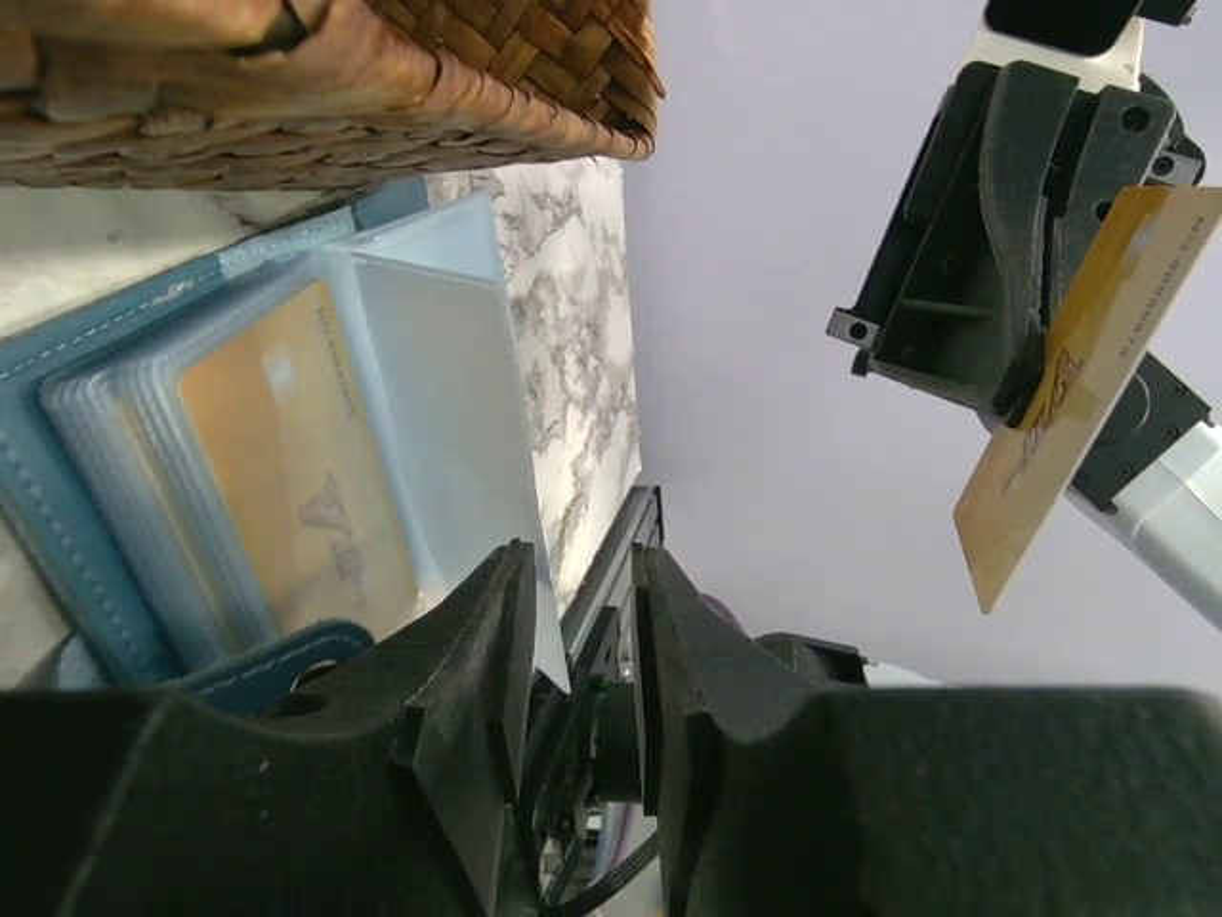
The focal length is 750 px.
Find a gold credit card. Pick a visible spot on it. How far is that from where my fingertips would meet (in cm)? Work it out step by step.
Where the fingertips would meet: at (583, 563), depth ≈ 14.9 cm
Gold credit card: at (1156, 230), depth ≈ 13.7 cm
Forward = object depth − fingertip depth = 13.7 − 14.9 = -1.2 cm
Right of the fingertips ≈ 10.7 cm
Down from the fingertips ≈ -6.3 cm
Total distance = √(forward² + right² + down²) = √((-1.2)² + 10.7² + (-6.3)²) = 12.5 cm
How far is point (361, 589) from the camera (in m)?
0.163
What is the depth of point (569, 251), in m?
0.414
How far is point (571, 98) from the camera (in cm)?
16.4
